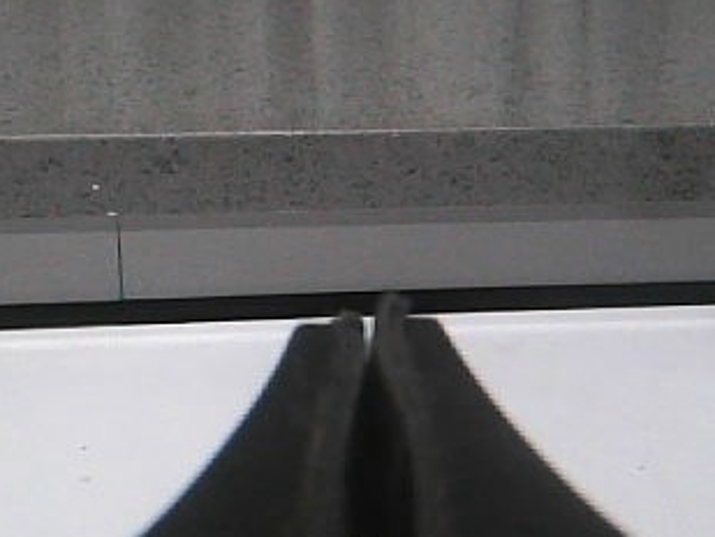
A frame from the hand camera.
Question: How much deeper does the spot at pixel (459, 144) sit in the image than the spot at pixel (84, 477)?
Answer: 7.2 centimetres farther.

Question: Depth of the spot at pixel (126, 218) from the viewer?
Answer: Roughly 52.2 centimetres.

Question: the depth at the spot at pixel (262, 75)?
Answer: Approximately 58.9 centimetres.

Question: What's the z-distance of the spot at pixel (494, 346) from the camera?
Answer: Its depth is about 53.2 centimetres.

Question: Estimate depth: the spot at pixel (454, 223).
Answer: 54.1 centimetres or so.

